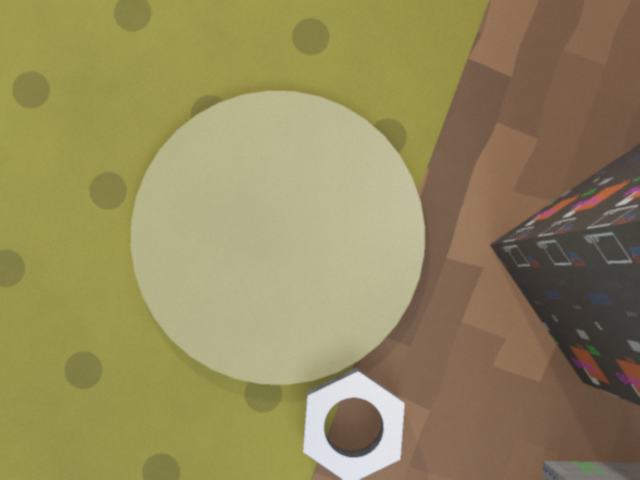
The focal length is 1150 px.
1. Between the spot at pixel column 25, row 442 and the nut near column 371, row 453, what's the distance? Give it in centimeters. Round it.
12 cm
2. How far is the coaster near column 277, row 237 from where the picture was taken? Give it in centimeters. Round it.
40 cm
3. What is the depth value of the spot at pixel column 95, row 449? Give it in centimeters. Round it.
40 cm
